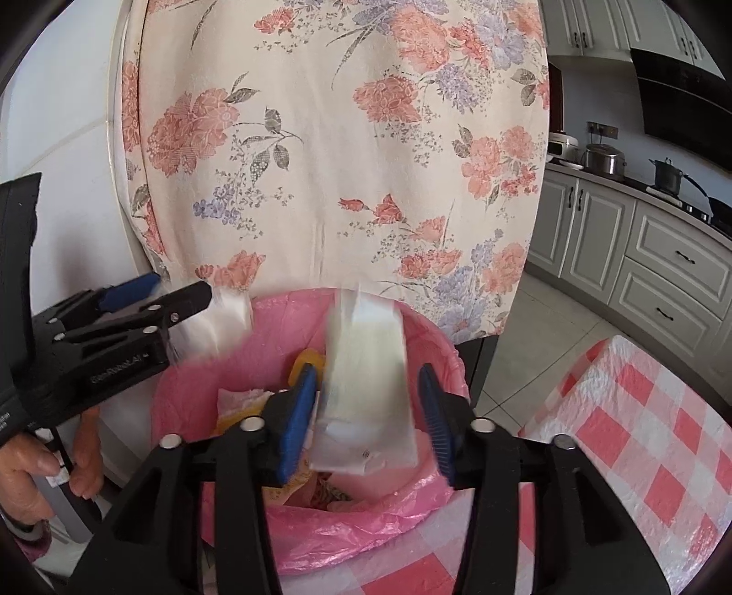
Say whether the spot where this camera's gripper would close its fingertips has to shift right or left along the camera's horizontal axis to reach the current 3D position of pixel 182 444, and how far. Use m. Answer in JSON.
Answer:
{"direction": "left", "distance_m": 0.054}

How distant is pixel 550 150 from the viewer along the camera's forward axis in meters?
1.381

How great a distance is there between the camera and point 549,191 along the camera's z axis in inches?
53.83

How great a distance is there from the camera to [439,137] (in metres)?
0.330

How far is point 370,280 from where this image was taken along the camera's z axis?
1.348 ft

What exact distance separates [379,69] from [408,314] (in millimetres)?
299

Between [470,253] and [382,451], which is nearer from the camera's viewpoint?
[382,451]

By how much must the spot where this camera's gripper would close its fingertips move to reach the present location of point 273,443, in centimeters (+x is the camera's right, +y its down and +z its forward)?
(-2.8, 0.3, -6.1)

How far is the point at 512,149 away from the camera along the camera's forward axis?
1.322ft

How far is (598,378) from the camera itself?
24.1cm

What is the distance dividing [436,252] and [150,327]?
0.386 meters

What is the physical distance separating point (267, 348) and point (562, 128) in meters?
2.417

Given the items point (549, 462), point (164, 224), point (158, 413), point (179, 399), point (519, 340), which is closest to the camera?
point (549, 462)

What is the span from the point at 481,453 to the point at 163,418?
0.202 meters

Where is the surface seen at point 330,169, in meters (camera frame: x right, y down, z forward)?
(-0.045, -0.160, 0.312)

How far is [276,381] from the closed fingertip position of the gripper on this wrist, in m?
0.226

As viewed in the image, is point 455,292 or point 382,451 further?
point 455,292

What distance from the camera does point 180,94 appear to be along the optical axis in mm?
183

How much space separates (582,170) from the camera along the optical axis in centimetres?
115.8

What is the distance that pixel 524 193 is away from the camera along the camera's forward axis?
0.454m

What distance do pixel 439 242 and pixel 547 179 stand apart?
1515 mm

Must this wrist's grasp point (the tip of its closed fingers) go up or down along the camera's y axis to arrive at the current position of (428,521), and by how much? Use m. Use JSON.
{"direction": "down", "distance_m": 0.121}

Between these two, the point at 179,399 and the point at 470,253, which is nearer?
the point at 179,399

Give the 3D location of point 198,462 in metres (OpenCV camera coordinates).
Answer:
(-0.047, 0.045, 0.059)

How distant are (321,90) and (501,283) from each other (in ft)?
1.586

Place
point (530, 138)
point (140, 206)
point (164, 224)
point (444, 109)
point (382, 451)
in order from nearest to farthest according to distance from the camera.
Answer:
point (382, 451), point (140, 206), point (164, 224), point (444, 109), point (530, 138)

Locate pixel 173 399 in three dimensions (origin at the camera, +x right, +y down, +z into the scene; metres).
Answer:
(-0.155, 0.078, 0.176)
